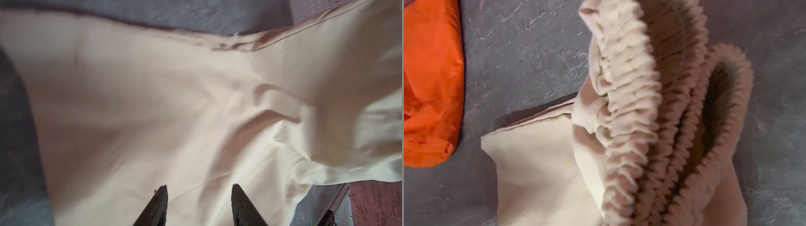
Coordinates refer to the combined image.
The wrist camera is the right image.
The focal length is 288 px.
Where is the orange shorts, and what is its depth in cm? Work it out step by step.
Location: (420, 85)
Edges: (410, 4), (421, 168)
Size in pixels = sqrt((421 - 410)^2 + (168 - 4)^2) = 164 px
True size ≈ 29.4 cm
Distance = focal length * true size / size in pixels = 288 * 29.4 / 164 = 51.6 cm
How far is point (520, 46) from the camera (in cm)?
44.7
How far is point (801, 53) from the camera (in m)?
0.259
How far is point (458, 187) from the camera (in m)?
0.495
